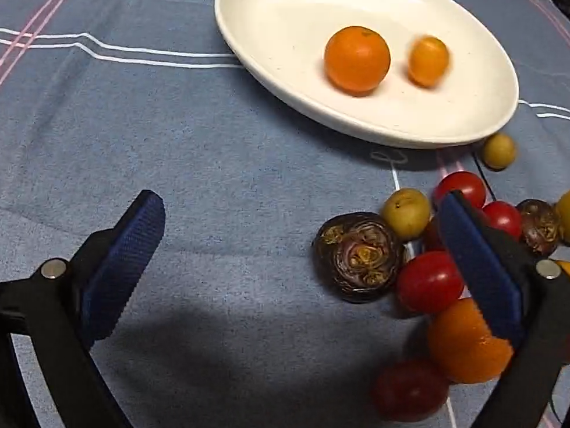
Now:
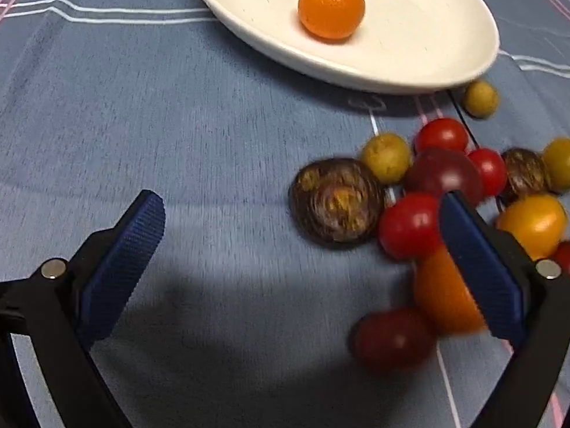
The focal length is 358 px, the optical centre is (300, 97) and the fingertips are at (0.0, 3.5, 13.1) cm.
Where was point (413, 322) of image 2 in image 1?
[427, 374]
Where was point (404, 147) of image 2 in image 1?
[425, 203]
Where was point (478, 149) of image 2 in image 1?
[495, 201]
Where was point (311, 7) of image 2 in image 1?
[337, 59]
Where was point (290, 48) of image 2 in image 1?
[314, 102]
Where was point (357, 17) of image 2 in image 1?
[383, 70]
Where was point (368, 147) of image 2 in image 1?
[390, 203]
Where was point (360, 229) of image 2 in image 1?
[380, 283]
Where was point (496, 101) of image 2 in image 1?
[514, 152]
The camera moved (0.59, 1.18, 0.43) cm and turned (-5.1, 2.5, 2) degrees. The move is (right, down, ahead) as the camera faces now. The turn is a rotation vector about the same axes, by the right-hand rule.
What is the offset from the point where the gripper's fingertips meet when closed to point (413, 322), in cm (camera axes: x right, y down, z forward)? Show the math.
Match in image 1: (427, 374)
Lens distortion: too large to triangulate
Depth ≈ 11.2 cm
Right of the camera ≈ 4.3 cm
Down from the camera ≈ 8.5 cm
From the fingertips = (right, down, depth) - fingertips = (4.3, 8.5, 11.2) - (0.0, 3.5, 13.1) = (4.3, 5.0, -1.9) cm
If I closed now, would that point be between the fingertips? no
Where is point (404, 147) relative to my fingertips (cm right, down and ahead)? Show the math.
Match in image 1: (425, 203)
Lens distortion: too large to triangulate
Depth ≈ 17.6 cm
Right of the camera ≈ 5.3 cm
Down from the camera ≈ 2.5 cm
From the fingertips = (right, down, depth) - fingertips = (5.3, 2.5, 17.6) - (0.0, 3.5, 13.1) = (5.3, -1.0, 4.5) cm
If I closed now, would that point be between the fingertips? no
